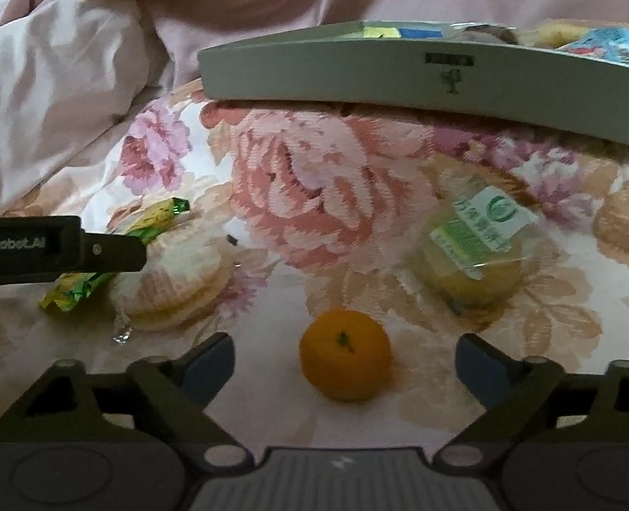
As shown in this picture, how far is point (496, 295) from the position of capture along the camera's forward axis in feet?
0.53

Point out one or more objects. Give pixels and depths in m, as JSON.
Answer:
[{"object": "mandarin", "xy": [346, 353], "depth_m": 0.143}]

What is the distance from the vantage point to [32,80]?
279mm

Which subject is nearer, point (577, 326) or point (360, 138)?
point (577, 326)

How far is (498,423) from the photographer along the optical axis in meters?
0.06

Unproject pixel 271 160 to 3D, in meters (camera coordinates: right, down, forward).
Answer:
(-0.029, -0.062, 0.260)

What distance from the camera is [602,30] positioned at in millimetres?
149

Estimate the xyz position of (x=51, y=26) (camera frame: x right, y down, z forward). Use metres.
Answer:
(-0.265, -0.220, 0.286)

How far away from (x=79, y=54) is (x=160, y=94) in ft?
0.41

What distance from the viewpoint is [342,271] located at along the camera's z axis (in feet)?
0.67

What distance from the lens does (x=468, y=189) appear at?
175 millimetres

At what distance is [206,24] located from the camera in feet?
1.28

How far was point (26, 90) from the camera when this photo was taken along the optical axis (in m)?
0.28

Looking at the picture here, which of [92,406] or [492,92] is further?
[492,92]

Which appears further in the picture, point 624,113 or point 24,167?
point 24,167

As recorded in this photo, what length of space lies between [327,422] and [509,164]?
145 mm

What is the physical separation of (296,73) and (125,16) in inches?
10.86

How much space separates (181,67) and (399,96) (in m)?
0.30
